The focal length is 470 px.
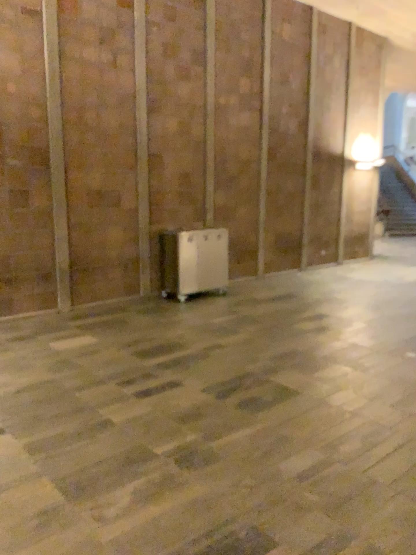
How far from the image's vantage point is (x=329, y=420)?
322cm

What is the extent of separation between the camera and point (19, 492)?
2430mm

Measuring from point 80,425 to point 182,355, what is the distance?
1.49 m

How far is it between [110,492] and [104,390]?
4.23ft

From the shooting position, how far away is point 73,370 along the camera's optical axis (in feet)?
13.3

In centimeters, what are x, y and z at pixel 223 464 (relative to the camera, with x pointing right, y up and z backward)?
(8, -108, -269)

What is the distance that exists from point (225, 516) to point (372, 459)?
3.36ft

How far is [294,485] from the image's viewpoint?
2510mm

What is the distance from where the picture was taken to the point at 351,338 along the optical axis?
4.91 meters

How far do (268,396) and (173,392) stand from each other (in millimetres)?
739

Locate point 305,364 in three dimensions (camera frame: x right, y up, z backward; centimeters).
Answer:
(88, -80, -424)

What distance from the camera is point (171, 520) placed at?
2.23 meters

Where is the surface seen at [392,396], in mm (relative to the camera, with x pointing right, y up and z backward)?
(1414, -932, -3600)

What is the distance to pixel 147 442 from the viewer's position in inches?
115

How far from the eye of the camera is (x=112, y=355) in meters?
4.43

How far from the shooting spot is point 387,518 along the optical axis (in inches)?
89.2
